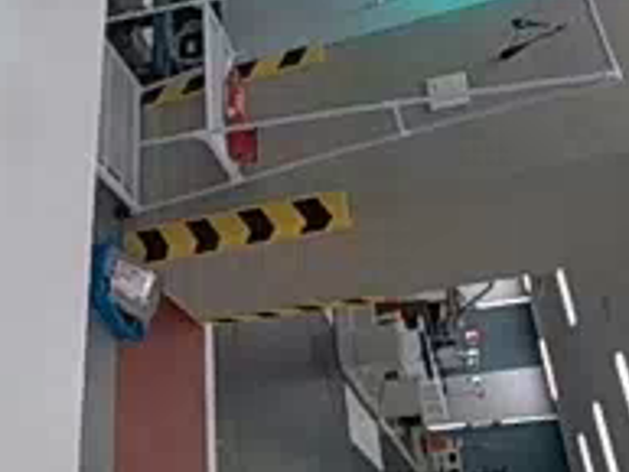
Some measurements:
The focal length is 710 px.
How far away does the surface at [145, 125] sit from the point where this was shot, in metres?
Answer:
Roughly 2.651 metres.
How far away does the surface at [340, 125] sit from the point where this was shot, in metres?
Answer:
Roughly 2.427 metres.
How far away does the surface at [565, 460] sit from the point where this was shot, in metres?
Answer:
Roughly 13.246 metres.
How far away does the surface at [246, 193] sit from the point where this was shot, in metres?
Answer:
Roughly 2.398 metres.
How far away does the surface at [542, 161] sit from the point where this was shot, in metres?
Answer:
Roughly 2.226 metres.
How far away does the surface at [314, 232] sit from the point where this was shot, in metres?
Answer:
Roughly 2.392 metres.
